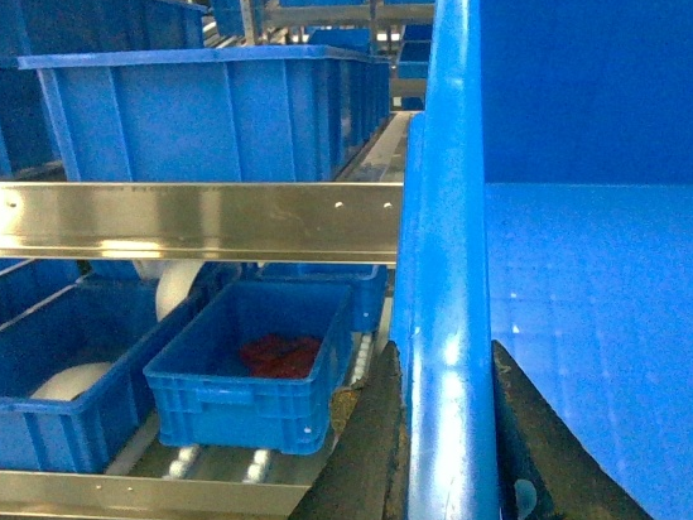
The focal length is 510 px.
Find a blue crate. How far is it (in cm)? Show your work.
Location: (210, 401)
Edges: (149, 364), (346, 370)
Apparent size = √((346 - 149)² + (370 - 364)²) = 197 px
Physical size ≈ 37.2 cm
Distance = focal length × physical size / apparent size = 510 × 37.2 / 197 = 96.3 cm
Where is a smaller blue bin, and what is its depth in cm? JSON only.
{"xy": [366, 279], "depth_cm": 122.9}
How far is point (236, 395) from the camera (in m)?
0.910
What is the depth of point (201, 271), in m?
1.229
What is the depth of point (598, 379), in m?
0.253
